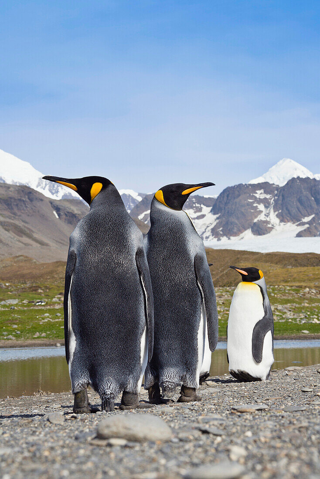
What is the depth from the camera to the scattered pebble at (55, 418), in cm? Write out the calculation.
Opposite edges: (47, 418), (64, 418)
Real size parallel to the image plane ≈ 15.9 cm
Size in pixels = 64 − 47 = 17 px
Focal length ≈ 480 px
Depth = focal length × real size ÷ size in pixels = 480 × 15.9 ÷ 17 = 448.9 cm
